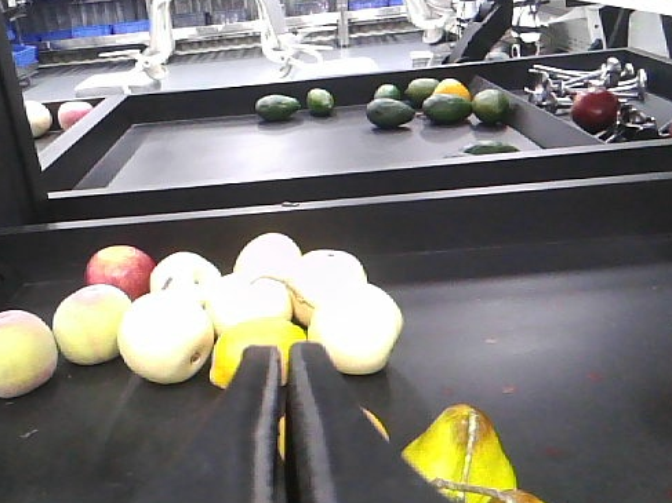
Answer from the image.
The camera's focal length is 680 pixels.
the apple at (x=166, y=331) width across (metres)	0.08
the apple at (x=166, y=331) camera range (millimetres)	600
